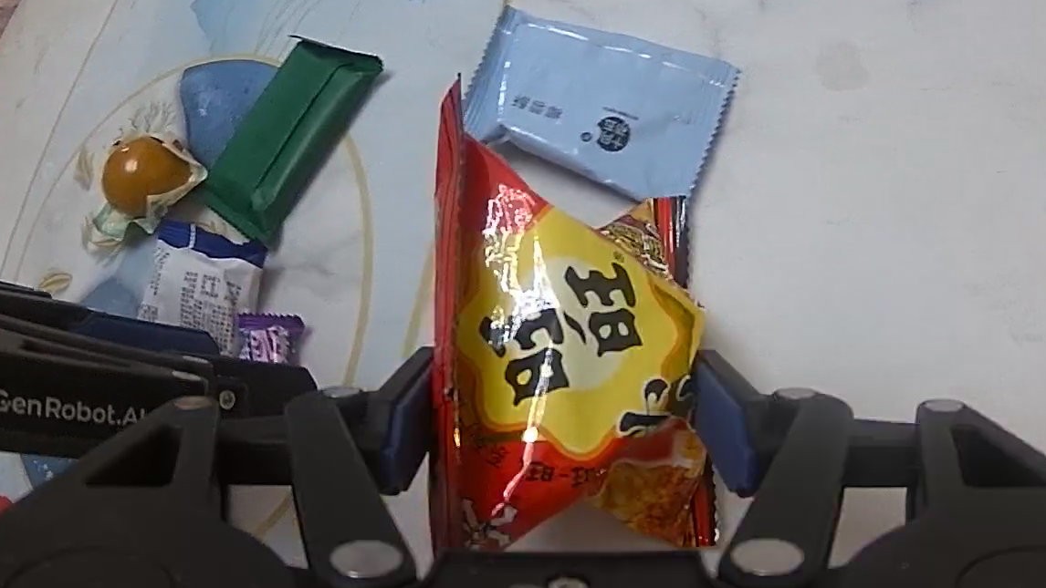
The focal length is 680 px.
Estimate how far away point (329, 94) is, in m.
0.261
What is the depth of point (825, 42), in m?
0.228
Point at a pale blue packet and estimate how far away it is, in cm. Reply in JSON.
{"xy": [617, 108], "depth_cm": 22.0}
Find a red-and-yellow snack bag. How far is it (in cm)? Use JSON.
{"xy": [566, 351], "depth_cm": 11.8}
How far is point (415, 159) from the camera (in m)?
0.250
